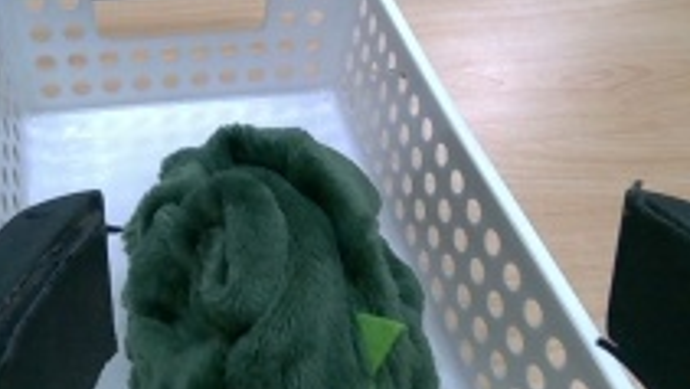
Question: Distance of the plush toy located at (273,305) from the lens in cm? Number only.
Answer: 17.0

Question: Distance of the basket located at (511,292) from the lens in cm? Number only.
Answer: 23.1

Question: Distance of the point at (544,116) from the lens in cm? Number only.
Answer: 39.2

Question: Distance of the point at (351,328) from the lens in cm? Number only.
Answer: 18.9

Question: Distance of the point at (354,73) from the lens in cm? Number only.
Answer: 34.1

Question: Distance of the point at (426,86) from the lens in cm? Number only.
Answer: 27.1

